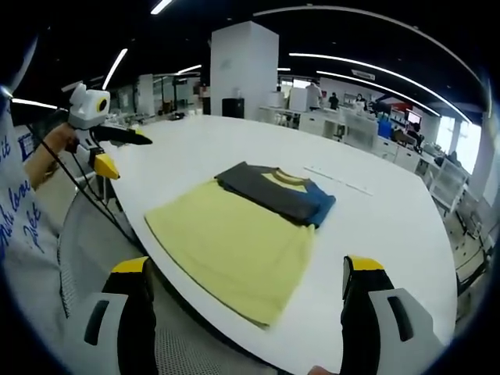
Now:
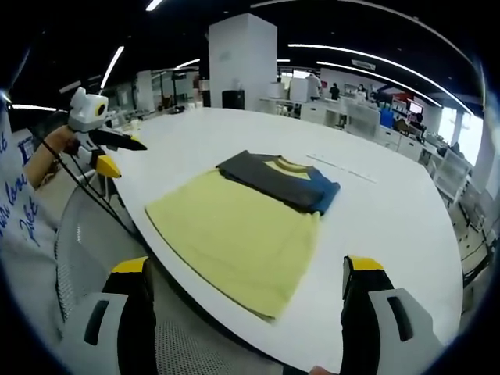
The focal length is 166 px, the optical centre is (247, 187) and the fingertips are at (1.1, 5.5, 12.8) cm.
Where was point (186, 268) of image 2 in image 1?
[184, 276]
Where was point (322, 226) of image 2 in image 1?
[317, 238]
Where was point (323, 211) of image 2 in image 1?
[318, 224]
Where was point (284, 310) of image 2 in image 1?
[278, 318]
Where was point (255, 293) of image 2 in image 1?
[250, 301]
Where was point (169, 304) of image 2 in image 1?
[168, 310]
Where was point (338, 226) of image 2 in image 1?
[333, 237]
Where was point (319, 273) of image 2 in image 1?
[314, 282]
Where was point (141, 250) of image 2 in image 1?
[141, 255]
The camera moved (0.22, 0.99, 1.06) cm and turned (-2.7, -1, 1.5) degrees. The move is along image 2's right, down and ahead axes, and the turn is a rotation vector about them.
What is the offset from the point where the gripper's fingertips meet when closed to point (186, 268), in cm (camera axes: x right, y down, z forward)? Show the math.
Same point in image 1: (184, 276)
Lens distortion: too large to triangulate
Depth ≈ 24.1 cm
Right of the camera ≈ -10.3 cm
Down from the camera ≈ 13.6 cm
From the fingertips = (right, down, depth) - fingertips = (-10.3, 13.6, 24.1) - (1.1, 5.5, 12.8) = (-11.4, 8.1, 11.3) cm
Is that point where the fingertips would close? no
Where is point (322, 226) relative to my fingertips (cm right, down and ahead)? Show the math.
Same point in image 1: (317, 238)
Lens distortion: small
Without the rotation = (317, 238) rotated by (2.7, 1, -1.5) degrees = (321, 228)
Parallax in y = 228 - 226 = 2 px, too small to triangulate
Depth ≈ 31.5 cm
Right of the camera ≈ 15.6 cm
Down from the camera ≈ 8.1 cm
From the fingertips = (right, down, depth) - fingertips = (15.6, 8.1, 31.5) - (1.1, 5.5, 12.8) = (14.5, 2.6, 18.7) cm
Is that point where the fingertips would close? no
